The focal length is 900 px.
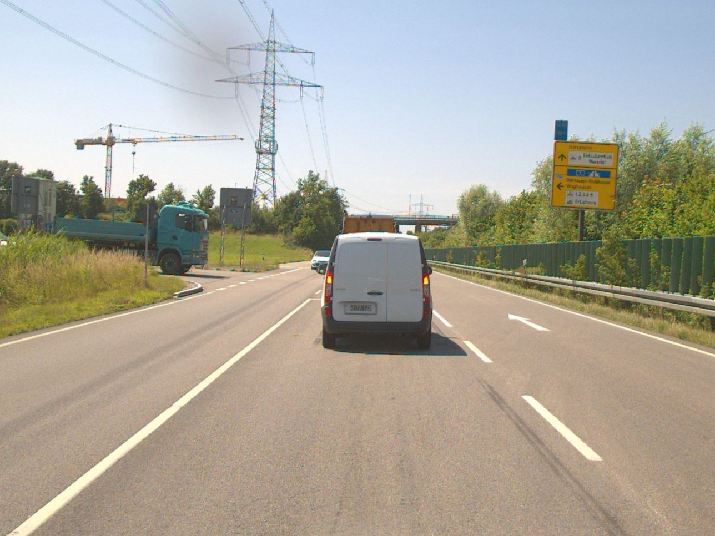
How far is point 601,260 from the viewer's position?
24.3 m

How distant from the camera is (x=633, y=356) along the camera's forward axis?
13.6m

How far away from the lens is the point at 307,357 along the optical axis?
12970mm

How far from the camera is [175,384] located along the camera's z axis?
10.2 meters

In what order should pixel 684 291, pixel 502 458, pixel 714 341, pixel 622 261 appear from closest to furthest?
pixel 502 458
pixel 714 341
pixel 684 291
pixel 622 261

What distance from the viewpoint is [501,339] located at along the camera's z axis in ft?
52.5

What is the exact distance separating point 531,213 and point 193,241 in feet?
63.7

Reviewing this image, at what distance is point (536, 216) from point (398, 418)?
146ft

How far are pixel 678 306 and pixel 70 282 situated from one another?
16.3 m

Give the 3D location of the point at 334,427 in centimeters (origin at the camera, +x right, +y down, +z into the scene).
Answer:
(-20, 132, 786)

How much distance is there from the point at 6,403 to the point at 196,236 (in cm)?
3710

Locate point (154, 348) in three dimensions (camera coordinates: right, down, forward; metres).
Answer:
(-3.14, 1.19, 13.99)

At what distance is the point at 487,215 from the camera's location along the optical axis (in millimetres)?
78075

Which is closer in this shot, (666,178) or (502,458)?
(502,458)

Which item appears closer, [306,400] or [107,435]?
[107,435]

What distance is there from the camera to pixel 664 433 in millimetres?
7769

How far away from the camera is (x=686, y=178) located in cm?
3056

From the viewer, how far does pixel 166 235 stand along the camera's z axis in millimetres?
45651

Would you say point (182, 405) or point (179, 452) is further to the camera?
point (182, 405)

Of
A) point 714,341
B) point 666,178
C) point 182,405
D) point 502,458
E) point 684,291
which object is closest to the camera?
point 502,458

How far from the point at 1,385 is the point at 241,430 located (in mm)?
3702

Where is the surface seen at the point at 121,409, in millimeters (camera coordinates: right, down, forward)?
(-2239, 1283, 8611)

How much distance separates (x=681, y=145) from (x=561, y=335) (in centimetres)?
1941
